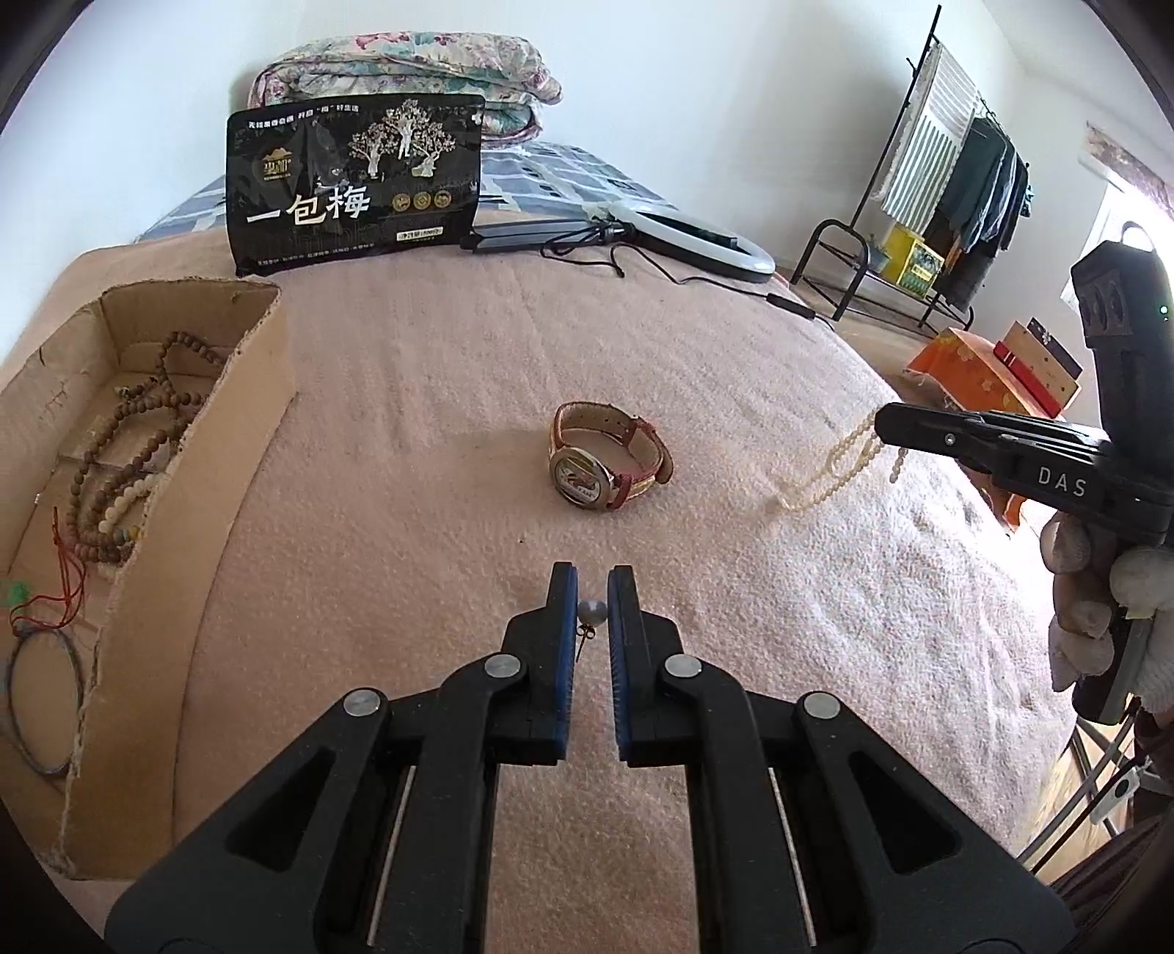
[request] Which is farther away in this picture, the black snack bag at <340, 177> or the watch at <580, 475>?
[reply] black snack bag
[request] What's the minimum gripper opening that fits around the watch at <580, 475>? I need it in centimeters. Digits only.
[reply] 5.9
